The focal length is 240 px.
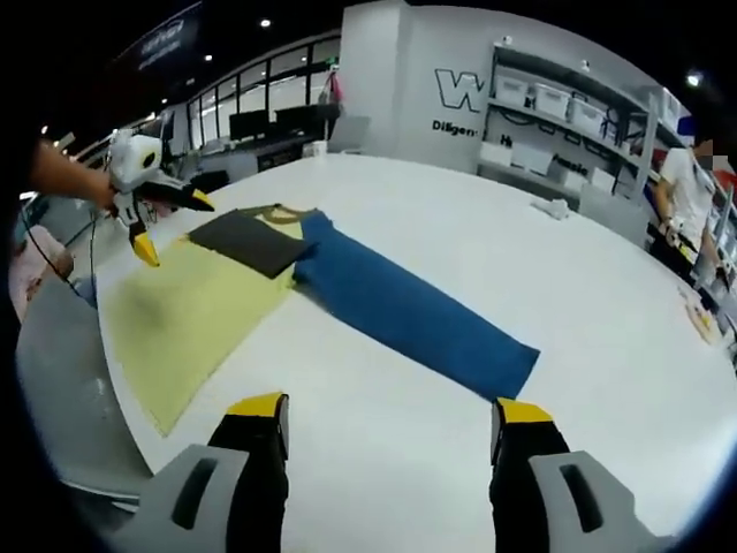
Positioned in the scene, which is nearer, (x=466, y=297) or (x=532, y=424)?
(x=532, y=424)

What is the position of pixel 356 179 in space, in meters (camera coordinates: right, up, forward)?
(-0.079, 0.341, 0.701)

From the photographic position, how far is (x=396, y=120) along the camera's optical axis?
2164 millimetres

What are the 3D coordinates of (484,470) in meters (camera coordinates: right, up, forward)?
(0.082, -0.145, 0.142)

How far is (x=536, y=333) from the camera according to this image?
0.255m

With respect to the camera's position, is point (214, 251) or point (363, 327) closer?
point (363, 327)

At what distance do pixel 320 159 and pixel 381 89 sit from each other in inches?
69.26

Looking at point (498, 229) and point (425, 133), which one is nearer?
point (498, 229)

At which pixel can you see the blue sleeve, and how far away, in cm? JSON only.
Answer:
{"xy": [403, 311], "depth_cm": 27.3}

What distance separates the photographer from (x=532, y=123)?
1.647m

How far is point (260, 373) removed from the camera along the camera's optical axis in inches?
7.97

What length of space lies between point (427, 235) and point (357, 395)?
0.313 metres

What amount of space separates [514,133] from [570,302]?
2397mm

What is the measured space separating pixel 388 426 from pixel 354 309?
137 millimetres

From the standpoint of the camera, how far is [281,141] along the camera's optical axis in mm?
1976

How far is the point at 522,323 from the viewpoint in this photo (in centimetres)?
27.0

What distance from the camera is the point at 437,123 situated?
82.99 inches

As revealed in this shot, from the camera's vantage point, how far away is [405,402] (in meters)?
0.193
